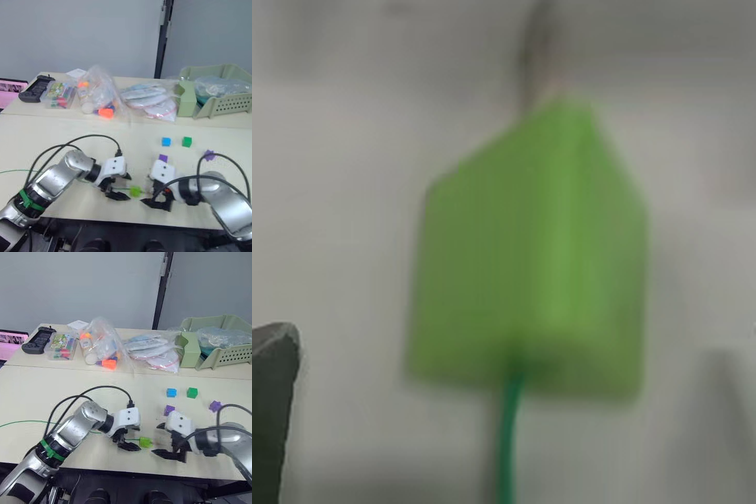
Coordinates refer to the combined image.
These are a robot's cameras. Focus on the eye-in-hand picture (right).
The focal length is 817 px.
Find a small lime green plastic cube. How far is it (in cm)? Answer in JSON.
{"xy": [535, 259], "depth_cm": 9.5}
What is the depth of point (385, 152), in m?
0.127
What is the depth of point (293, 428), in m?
0.105
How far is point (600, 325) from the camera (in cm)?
9.6
